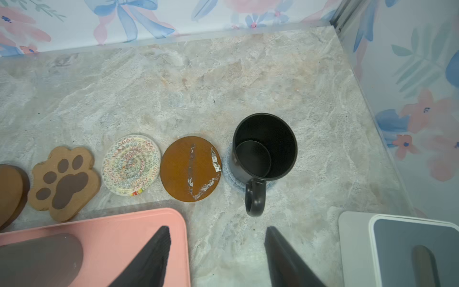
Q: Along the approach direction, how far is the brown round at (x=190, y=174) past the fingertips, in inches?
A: 6.5 in
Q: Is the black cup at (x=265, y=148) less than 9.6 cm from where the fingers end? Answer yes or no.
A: no
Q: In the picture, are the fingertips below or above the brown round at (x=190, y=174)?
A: below
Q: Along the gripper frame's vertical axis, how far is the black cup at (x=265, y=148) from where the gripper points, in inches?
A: down: 2.0 in
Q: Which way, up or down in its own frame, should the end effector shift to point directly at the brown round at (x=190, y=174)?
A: down
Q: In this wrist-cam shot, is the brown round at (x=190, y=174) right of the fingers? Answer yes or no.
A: no
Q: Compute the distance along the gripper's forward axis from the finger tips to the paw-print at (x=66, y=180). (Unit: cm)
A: 16.8 cm
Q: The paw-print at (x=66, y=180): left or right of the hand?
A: left
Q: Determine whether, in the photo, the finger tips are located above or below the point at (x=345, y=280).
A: above
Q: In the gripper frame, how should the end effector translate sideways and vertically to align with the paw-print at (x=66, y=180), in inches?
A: left: 10.4 in and down: 3.8 in
